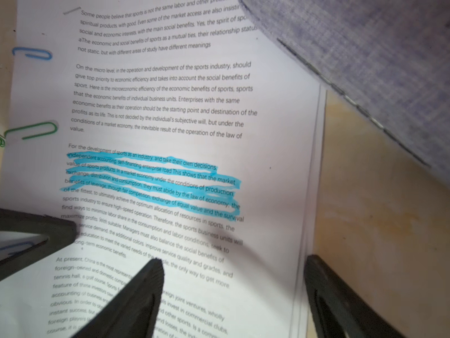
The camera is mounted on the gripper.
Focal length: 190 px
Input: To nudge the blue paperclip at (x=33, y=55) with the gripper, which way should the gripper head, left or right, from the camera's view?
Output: left
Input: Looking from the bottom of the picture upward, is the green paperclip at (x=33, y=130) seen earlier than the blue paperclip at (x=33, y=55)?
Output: yes
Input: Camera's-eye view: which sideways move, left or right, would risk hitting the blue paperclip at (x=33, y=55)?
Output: left
